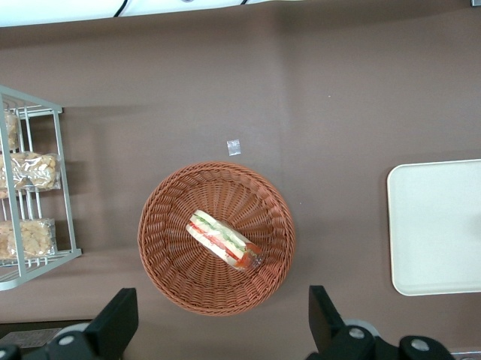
fingers to the sandwich how far
=> 33.9 centimeters.
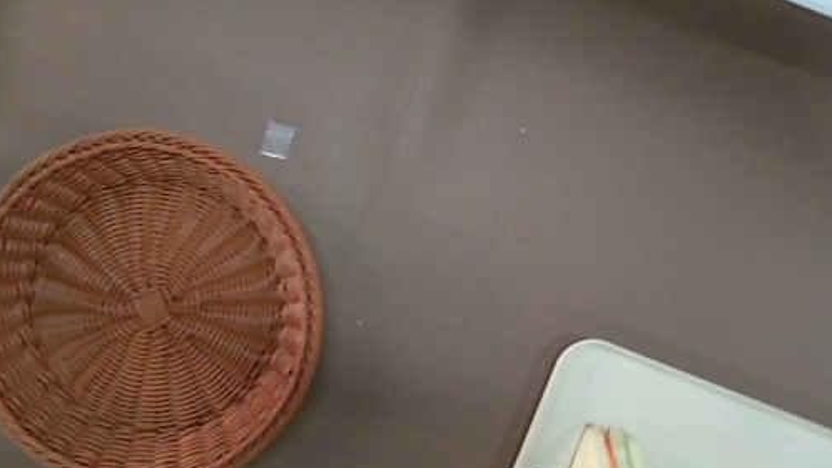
fingers to the basket seen at (x=141, y=310) how far
=> 43.5 centimeters.
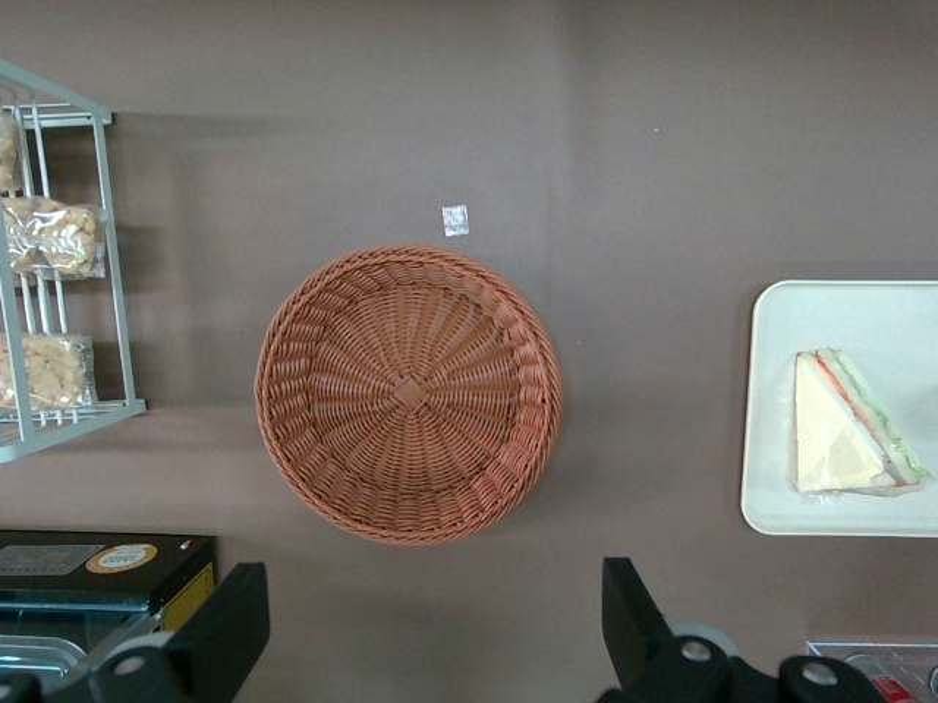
fingers to the basket seen at (x=409, y=394) how far
=> 42.6 centimeters.
